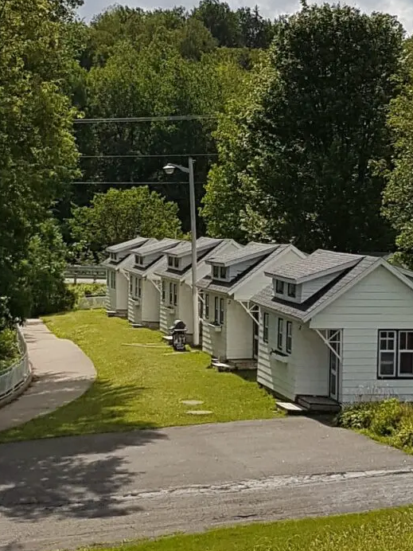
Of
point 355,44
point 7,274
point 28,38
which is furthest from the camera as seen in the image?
point 355,44

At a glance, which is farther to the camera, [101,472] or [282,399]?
[282,399]

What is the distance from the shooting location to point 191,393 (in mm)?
28678

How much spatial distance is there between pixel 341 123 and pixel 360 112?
105 centimetres

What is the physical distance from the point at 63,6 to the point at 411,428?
2397 cm

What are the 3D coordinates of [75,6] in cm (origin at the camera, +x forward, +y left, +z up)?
(3726, 536, 1096)

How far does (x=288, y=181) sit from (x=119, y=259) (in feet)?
47.7

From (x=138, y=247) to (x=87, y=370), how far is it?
22.0m

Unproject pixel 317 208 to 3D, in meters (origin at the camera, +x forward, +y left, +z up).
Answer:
(44.93, -5.55, 3.37)

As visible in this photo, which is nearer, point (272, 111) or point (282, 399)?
point (282, 399)

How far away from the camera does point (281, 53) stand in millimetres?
46755

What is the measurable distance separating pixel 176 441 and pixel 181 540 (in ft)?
25.9

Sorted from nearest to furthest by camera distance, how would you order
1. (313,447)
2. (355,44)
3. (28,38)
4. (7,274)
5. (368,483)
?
(368,483) → (313,447) → (7,274) → (28,38) → (355,44)

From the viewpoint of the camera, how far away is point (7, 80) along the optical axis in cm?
3027

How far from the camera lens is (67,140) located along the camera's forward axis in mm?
33214

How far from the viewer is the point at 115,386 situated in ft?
101

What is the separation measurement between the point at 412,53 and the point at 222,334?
16010mm

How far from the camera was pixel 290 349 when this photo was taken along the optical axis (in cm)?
2656

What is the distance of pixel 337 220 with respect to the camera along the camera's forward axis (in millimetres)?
45563

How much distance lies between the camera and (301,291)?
85.7ft

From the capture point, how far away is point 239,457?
19.9 metres

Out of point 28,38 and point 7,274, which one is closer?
point 7,274

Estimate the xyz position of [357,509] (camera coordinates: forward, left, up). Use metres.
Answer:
(15.25, -2.61, -4.03)
